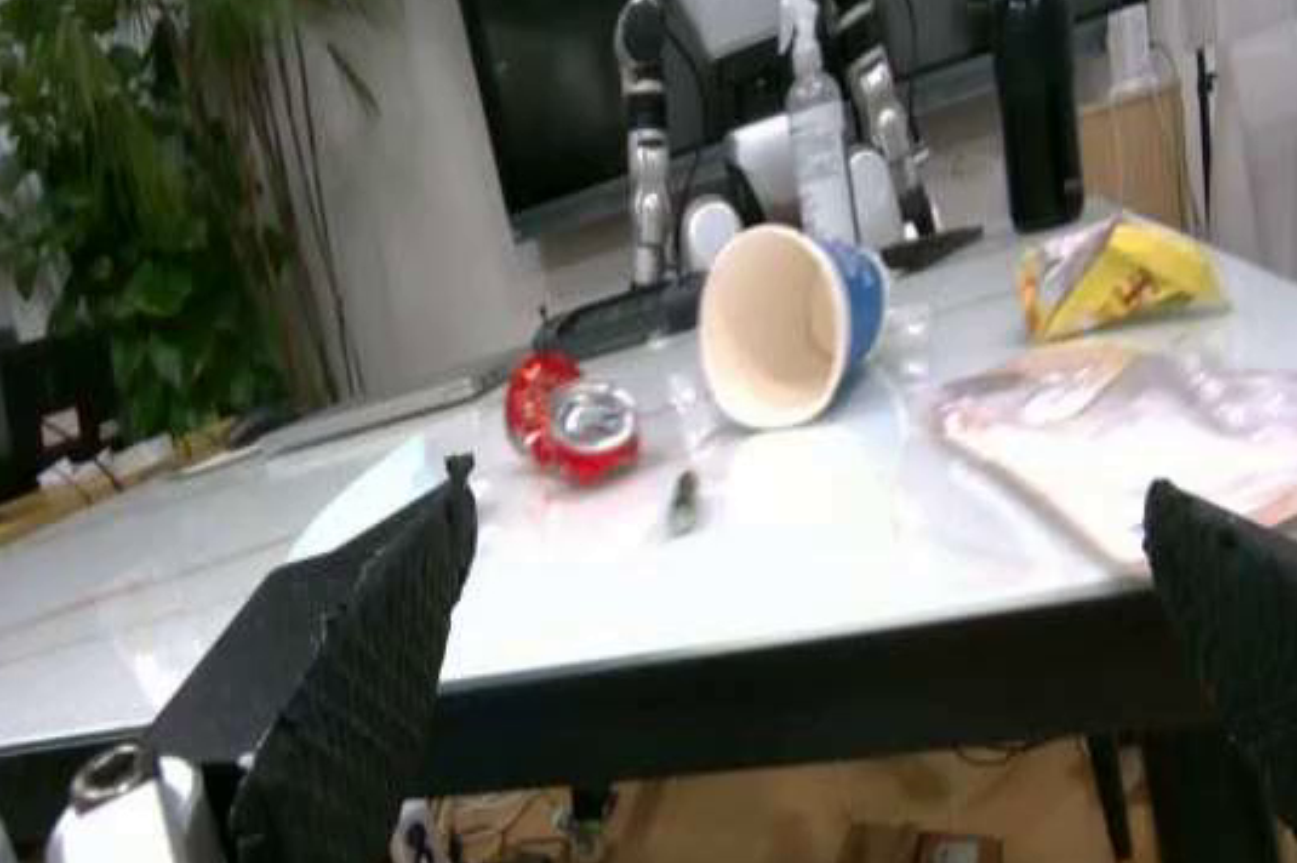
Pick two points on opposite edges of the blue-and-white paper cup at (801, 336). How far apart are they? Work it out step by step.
Actual size ≈ 9.9 cm
Edge pixels: (701, 309), (867, 354)
Apparent size = √((867 − 701)² + (354 − 309)²) = 172 px
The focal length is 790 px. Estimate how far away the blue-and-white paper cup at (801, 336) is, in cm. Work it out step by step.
Depth = focal length × actual size ÷ apparent size = 790 × 9.9 ÷ 172 = 45.5 cm
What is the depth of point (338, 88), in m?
2.814
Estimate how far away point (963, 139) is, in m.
2.288
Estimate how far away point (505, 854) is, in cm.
161.9
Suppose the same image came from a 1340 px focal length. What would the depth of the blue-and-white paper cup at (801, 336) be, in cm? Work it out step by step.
Depth = focal length × actual size ÷ apparent size = 1340 × 9.9 ÷ 172 = 77.1 cm
